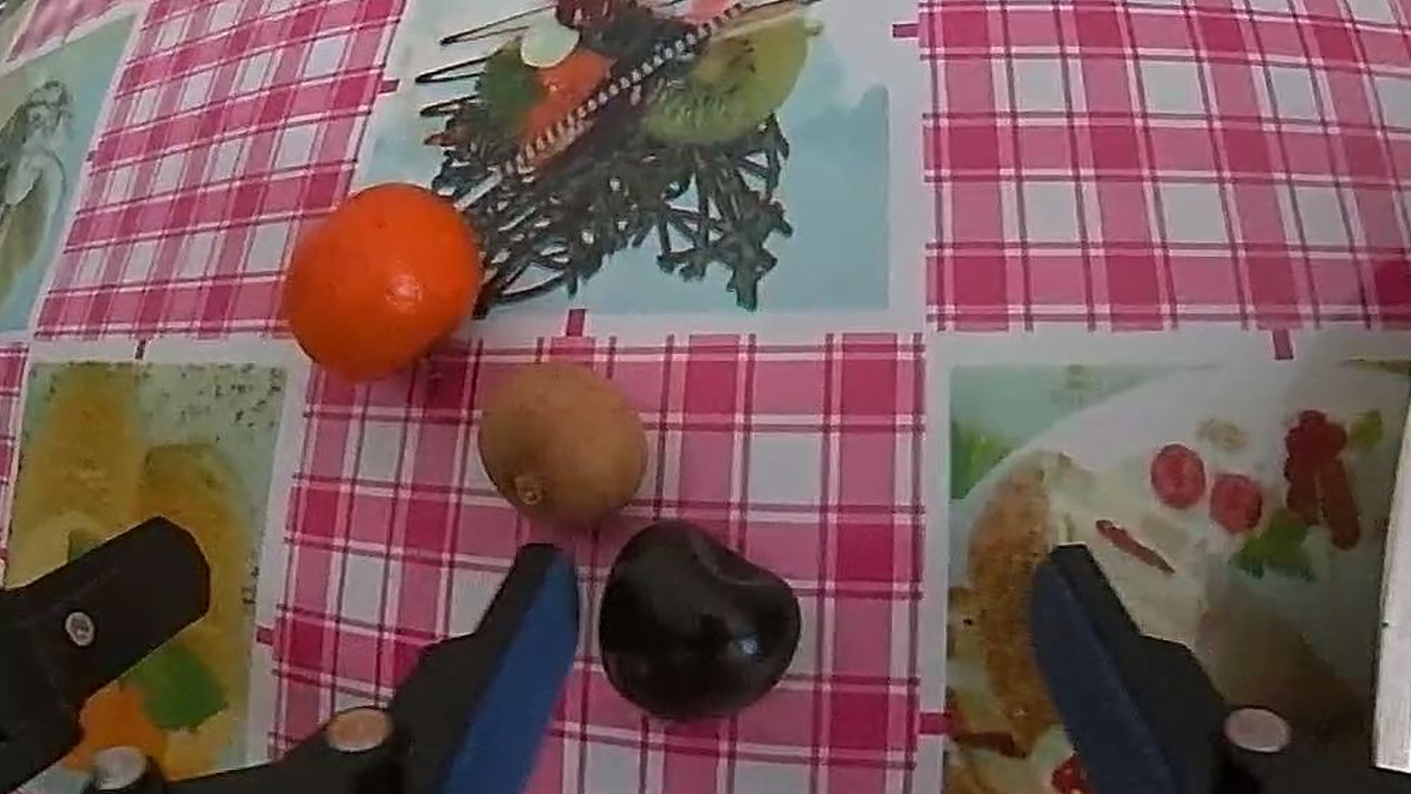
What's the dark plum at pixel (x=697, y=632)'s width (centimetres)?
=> ~2.7 centimetres
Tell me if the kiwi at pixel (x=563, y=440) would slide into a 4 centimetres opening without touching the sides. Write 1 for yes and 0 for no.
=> 1
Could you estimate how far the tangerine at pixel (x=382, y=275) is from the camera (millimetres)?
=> ~128 millimetres
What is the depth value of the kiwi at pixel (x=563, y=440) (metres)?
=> ~0.120 metres
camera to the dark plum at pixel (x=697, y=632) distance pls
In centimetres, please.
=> ~11.0 centimetres
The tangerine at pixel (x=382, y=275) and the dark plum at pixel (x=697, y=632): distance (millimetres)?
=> ~75 millimetres
